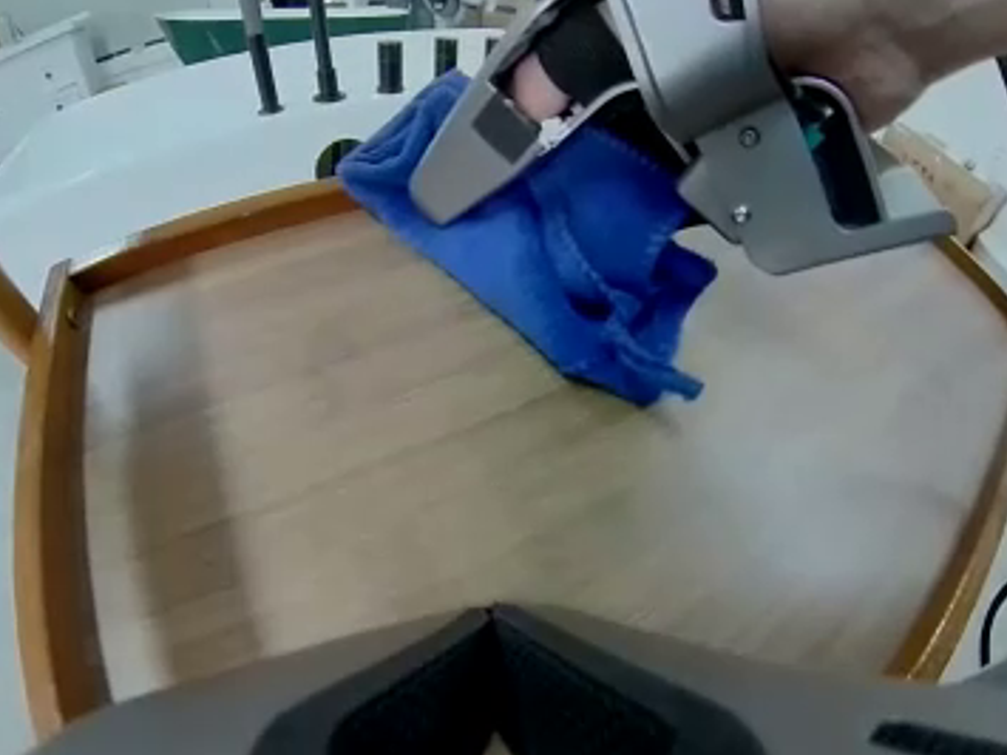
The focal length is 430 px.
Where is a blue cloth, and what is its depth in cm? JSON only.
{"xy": [577, 256], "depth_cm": 13.6}
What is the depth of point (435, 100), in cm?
15.2
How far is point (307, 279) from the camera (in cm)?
17.0
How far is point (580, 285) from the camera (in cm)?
13.8
